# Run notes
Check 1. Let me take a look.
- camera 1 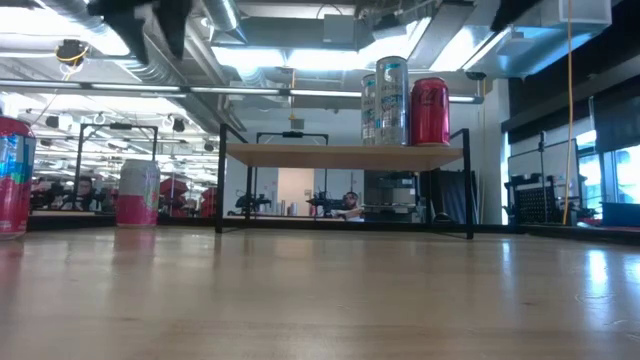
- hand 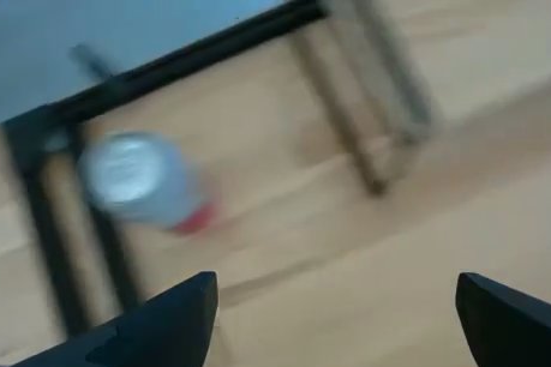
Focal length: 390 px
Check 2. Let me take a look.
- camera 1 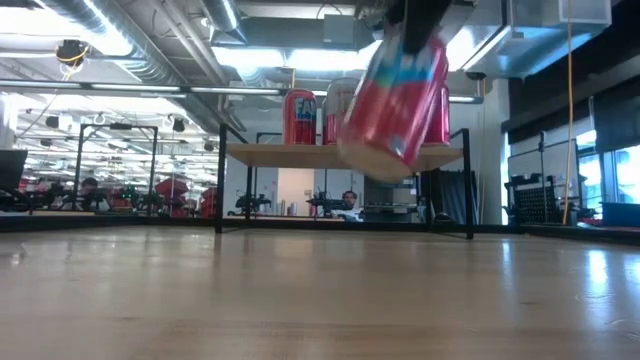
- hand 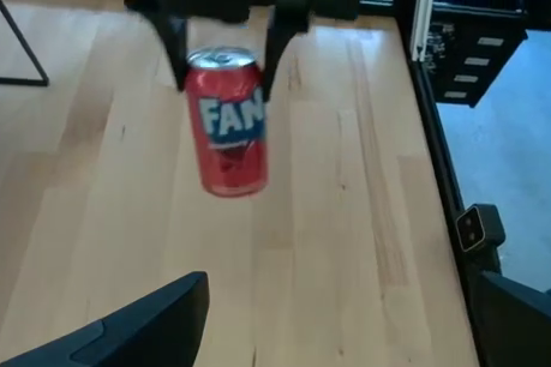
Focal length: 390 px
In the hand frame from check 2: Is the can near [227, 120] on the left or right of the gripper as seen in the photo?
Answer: left
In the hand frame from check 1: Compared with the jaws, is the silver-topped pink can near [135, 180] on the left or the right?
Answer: Easy: left.
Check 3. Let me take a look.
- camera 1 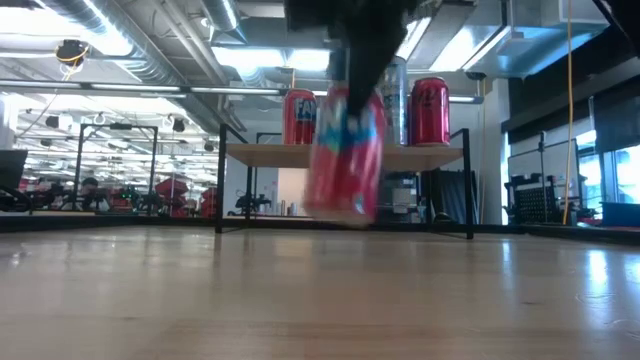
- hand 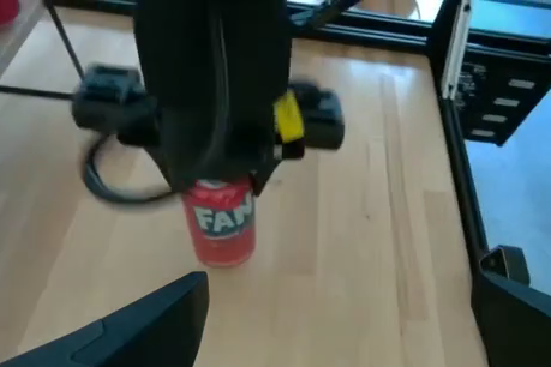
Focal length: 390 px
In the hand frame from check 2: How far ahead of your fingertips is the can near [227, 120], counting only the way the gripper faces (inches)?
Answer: 8.5 inches along the approach axis.
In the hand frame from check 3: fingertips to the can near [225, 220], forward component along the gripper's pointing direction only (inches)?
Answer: Close to 8.9 inches.
